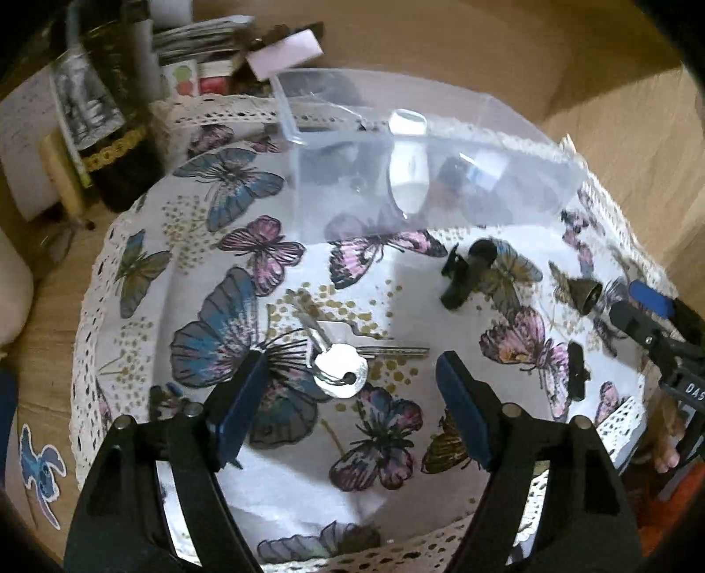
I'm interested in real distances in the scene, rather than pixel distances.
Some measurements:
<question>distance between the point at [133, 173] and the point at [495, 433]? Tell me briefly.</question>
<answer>That's roughly 0.270 m.</answer>
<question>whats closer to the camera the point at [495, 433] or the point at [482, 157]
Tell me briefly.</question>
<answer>That's the point at [495, 433].</answer>
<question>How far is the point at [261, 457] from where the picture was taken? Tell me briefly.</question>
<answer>Looks like 0.094 m.</answer>
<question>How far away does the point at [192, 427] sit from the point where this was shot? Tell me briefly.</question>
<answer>It's 0.062 m away.</answer>
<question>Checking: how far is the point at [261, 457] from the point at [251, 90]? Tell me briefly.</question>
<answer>Somewhere around 0.295 m.</answer>
